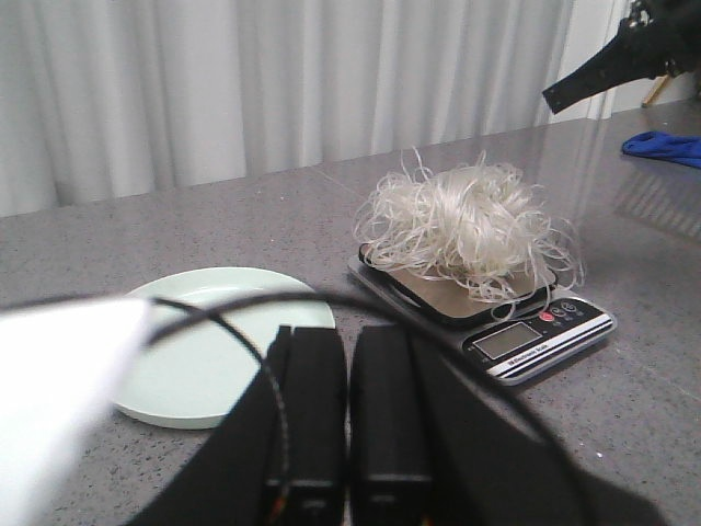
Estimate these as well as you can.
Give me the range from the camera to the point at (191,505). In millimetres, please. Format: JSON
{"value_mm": 62}

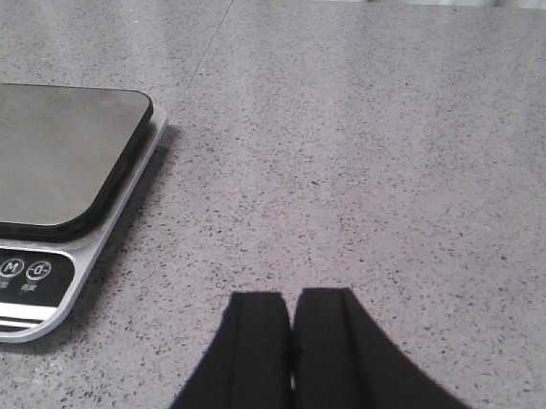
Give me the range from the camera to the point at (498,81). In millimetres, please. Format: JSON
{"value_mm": 439}

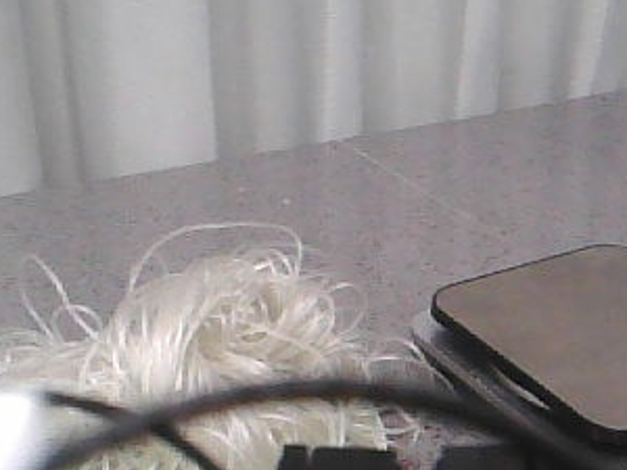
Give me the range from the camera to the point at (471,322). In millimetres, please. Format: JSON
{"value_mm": 471}

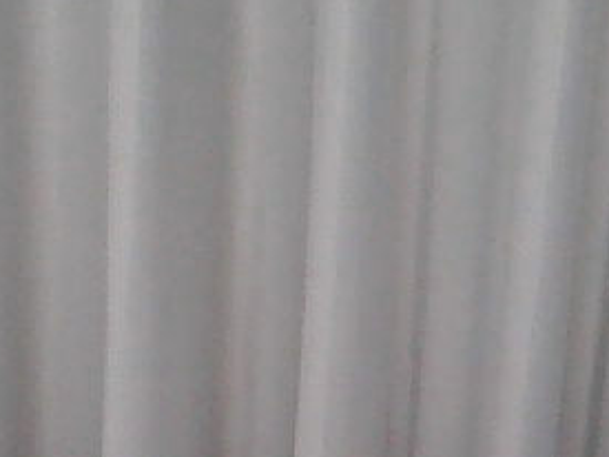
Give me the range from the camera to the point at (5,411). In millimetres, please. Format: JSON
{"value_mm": 713}

